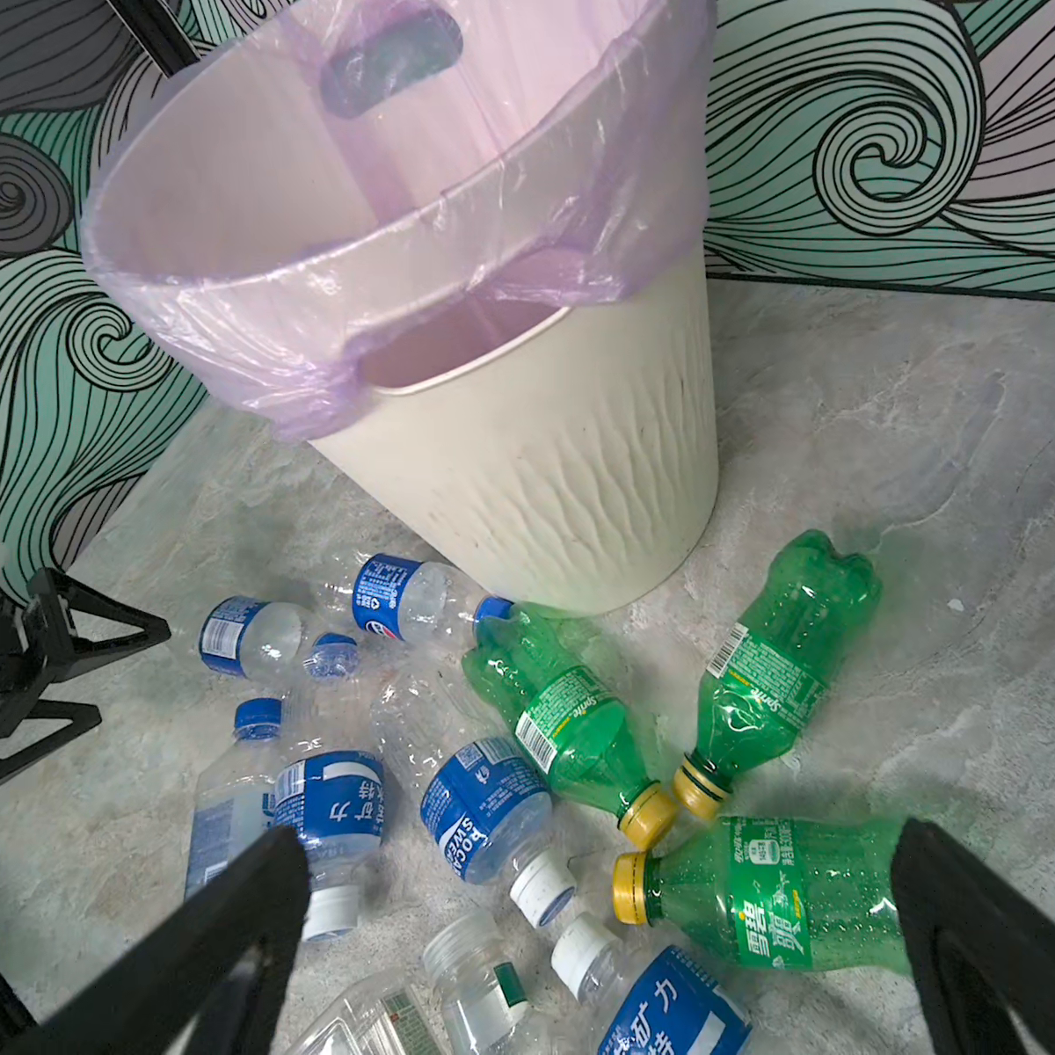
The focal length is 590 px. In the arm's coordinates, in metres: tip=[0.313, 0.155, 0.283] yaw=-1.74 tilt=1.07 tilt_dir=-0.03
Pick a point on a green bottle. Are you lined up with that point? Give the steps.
Green bottle: at (768, 675)
Where the gripper would land, going straight down: (714, 913)
Error right in the picture ≈ 0.042 m
Error up in the picture ≈ 0.099 m
Picture right, in the arm's axes = (cos(yaw), sin(yaw)) = (cos(-1.74), sin(-1.74)) = (-0.168, -0.986)
Picture up, in the arm's axes = (-sin(yaw), cos(yaw)) = (0.986, -0.168)
Move = error right × picture right + error up × picture up = 0.042 × (-0.168, -0.986) + 0.099 × (0.986, -0.168) = (0.091, -0.058) m
Target = tip + move = (0.313, 0.155) + (0.091, -0.058) = (0.404, 0.097) m
Distance to move = √(0.091² + (-0.058)²) = 0.108 m
Lined up (within 0.02 m)? 0.108 ≥ 0.02, so no
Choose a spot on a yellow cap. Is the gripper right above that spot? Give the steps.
Yellow cap: at (628, 869)
Where the gripper would land, going straight down: (714, 913)
Error right in the picture ≈ -0.043 m
Error up in the picture ≈ 0.019 m
Picture right, in the arm's axes = (cos(yaw), sin(yaw)) = (cos(-1.74), sin(-1.74)) = (-0.168, -0.986)
Picture up, in the arm's axes = (-sin(yaw), cos(yaw)) = (0.986, -0.168)
Move = error right × picture right + error up × picture up = -0.043 × (-0.168, -0.986) + 0.019 × (0.986, -0.168) = (0.026, 0.039) m
Target = tip + move = (0.313, 0.155) + (0.026, 0.039) = (0.339, 0.194) m
Distance to move = √(0.026² + 0.039²) = 0.047 m
Lined up (within 0.02 m)? 0.047 ≥ 0.02, so no
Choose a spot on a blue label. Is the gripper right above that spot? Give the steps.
Blue label: at (487, 778)
Where the gripper would land, going straight down: (714, 913)
Error right in the picture ≈ -0.117 m
Error up in the picture ≈ 0.061 m
Picture right, in the arm's axes = (cos(yaw), sin(yaw)) = (cos(-1.74), sin(-1.74)) = (-0.168, -0.986)
Picture up, in the arm's axes = (-sin(yaw), cos(yaw)) = (0.986, -0.168)
Move = error right × picture right + error up × picture up = -0.117 × (-0.168, -0.986) + 0.061 × (0.986, -0.168) = (0.080, 0.105) m
Target = tip + move = (0.313, 0.155) + (0.080, 0.105) = (0.393, 0.260) m
Distance to move = √(0.080² + 0.105²) = 0.132 m
Lined up (within 0.02 m)? 0.132 ≥ 0.02, so no
